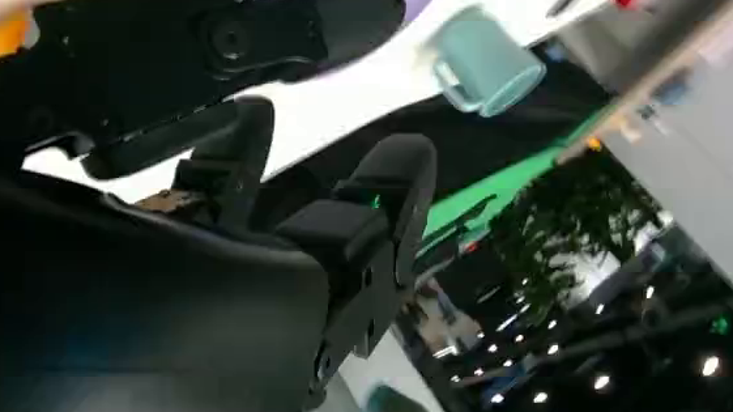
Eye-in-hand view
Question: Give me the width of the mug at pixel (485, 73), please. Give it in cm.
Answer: 12.1 centimetres

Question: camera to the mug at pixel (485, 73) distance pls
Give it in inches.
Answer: 20.3 inches

